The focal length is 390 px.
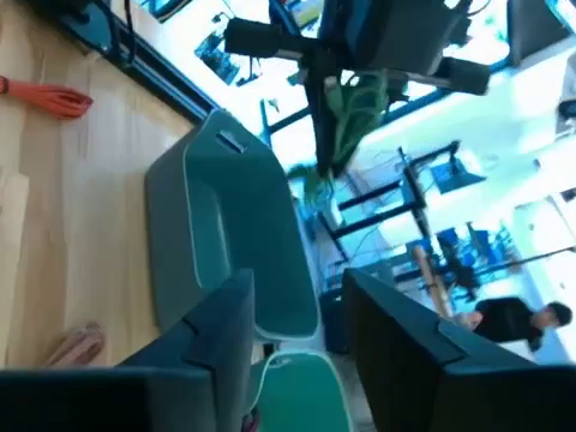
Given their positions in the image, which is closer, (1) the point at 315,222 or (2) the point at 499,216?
(1) the point at 315,222

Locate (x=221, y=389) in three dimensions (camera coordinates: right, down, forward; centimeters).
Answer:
(-1.1, 2.8, 6.1)

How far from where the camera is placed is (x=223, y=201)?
594 mm

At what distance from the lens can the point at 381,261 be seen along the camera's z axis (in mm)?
3239

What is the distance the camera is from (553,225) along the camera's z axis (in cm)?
424.5

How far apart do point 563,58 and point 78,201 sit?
5.00 m

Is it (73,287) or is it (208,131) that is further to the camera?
(208,131)

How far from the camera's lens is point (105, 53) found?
46.7 cm

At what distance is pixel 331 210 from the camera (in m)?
3.66

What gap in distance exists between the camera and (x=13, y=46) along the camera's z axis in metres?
0.37

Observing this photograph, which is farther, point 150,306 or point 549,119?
point 549,119

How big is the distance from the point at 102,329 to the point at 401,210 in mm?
3284

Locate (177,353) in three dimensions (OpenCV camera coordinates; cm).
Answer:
(-1.8, 2.2, 6.0)

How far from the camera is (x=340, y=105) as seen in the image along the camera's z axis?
26.2cm

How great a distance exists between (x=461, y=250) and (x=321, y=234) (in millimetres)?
1475

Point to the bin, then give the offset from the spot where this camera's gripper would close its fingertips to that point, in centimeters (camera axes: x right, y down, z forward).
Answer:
[237,228], offset (-8.2, 0.0, 47.2)

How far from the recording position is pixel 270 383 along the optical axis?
19.06 inches

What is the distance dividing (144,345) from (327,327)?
2.69 meters
